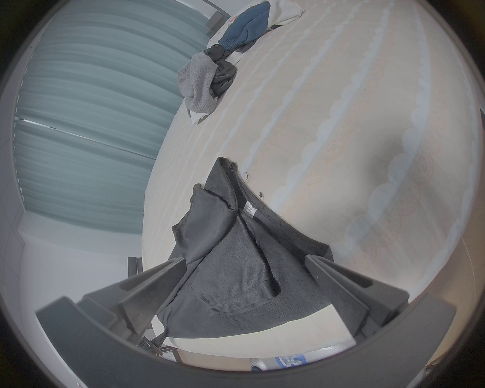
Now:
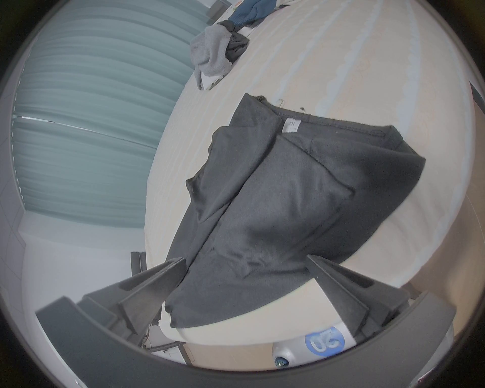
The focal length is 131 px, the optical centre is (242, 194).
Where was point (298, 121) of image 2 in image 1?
[255, 209]
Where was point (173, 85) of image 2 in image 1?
[171, 98]
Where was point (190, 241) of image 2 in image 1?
hidden
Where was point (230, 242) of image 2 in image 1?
[203, 288]
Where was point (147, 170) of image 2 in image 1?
[145, 180]
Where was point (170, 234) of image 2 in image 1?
[163, 258]
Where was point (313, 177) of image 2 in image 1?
[254, 268]
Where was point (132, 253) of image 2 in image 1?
[129, 258]
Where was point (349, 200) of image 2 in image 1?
[273, 295]
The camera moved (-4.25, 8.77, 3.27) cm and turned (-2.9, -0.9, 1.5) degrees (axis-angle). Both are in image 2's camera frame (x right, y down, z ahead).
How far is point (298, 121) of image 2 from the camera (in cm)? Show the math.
Match in image 1: (255, 209)
Lens distortion: too large to triangulate
Depth by eye ≈ 12.5 cm
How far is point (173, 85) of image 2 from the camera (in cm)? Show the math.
Match in image 1: (171, 98)
Lens distortion: too large to triangulate
Depth by eye ≈ 101.7 cm
